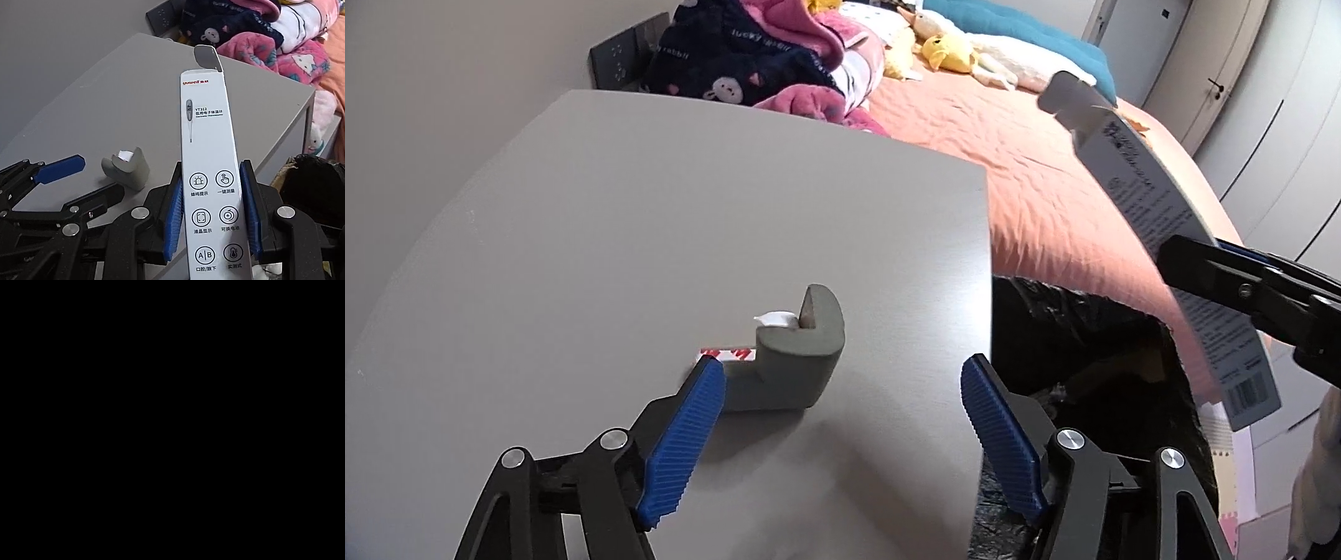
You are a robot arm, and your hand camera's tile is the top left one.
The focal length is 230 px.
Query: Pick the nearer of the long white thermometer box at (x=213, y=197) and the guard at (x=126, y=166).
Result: The long white thermometer box is closer.
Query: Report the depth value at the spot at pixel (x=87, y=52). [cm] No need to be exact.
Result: 55 cm from the camera.
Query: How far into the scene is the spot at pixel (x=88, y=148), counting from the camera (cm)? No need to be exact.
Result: The camera is 37 cm from the spot at pixel (x=88, y=148).
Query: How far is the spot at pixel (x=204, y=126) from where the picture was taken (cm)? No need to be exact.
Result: Looks like 12 cm.
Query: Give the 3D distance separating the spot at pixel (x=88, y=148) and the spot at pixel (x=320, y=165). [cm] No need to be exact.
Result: Best guess: 37 cm.
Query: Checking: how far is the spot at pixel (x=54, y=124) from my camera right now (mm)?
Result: Close to 466 mm.
